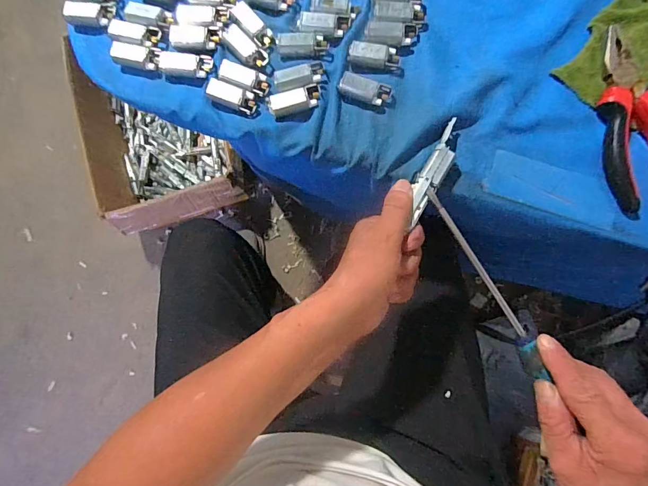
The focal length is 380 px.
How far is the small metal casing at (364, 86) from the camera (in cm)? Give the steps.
Edges: (339, 81), (391, 100)
Actual size ≈ 5.0 cm
Size in pixels = √((391 - 339)² + (100 - 81)²) = 55 px
Distance = focal length · actual size / size in pixels = 380 · 5.0 / 55 = 34.5 cm
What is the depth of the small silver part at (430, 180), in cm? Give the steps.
Edges: (456, 117), (410, 229)
Actual size ≈ 10.3 cm
Size in pixels = √((456 - 410)² + (229 - 117)²) = 121 px
Distance = focal length · actual size / size in pixels = 380 · 10.3 / 121 = 32.3 cm
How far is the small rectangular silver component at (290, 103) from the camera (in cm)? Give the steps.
Edges: (268, 108), (319, 94)
Actual size ≈ 4.8 cm
Size in pixels = √((319 - 268)² + (108 - 94)²) = 53 px
Distance = focal length · actual size / size in pixels = 380 · 4.8 / 53 = 34.4 cm
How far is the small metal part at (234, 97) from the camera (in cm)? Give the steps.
Edges: (206, 87), (257, 107)
Actual size ≈ 5.1 cm
Size in pixels = √((257 - 206)² + (107 - 87)²) = 55 px
Distance = focal length · actual size / size in pixels = 380 · 5.1 / 55 = 35.2 cm
